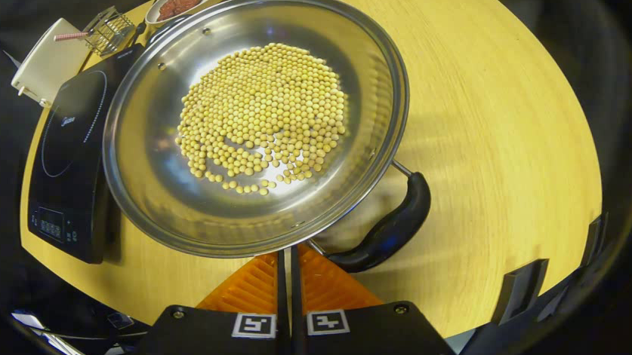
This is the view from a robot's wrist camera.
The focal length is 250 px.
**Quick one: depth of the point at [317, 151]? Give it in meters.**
The camera is 0.186 meters from the point at [317, 151].

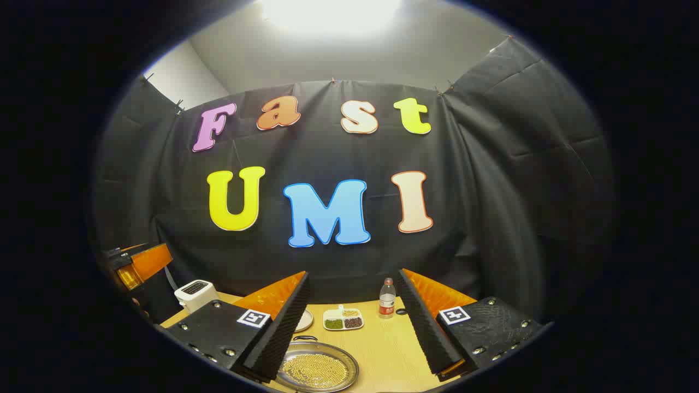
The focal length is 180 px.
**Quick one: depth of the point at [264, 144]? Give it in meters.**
The camera is 0.652 meters from the point at [264, 144].

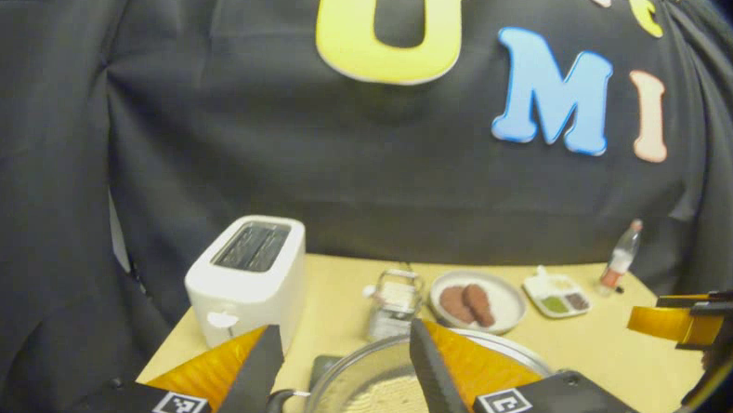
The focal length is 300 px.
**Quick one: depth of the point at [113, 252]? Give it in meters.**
The camera is 0.494 meters from the point at [113, 252].

